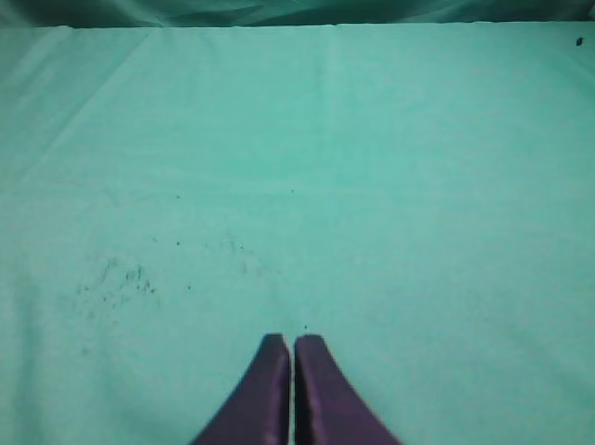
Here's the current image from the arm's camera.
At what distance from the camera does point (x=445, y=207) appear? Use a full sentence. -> Point (x=445, y=207) is at a depth of 36.7 cm.
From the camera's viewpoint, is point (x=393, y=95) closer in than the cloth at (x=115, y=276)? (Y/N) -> N.
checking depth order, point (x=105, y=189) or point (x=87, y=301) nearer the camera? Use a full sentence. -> Point (x=105, y=189) and point (x=87, y=301) differ in depth, and the closer of them is point (x=87, y=301).
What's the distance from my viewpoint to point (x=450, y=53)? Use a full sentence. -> From the viewpoint of this photo, point (x=450, y=53) is 55.7 cm away.
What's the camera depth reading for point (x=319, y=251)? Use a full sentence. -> In camera coordinates, point (x=319, y=251) has a depth of 34.2 cm.
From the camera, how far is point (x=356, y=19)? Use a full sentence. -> The distance from the camera to point (x=356, y=19) is 65.4 cm.
